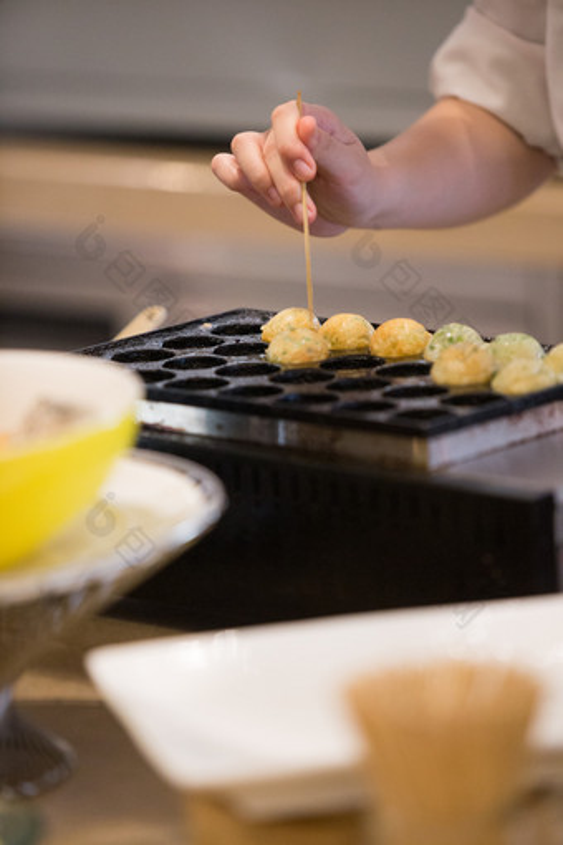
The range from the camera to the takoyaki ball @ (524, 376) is 133 centimetres.
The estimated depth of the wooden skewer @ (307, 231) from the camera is 147 centimetres.
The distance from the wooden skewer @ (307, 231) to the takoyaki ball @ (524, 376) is 22 centimetres.
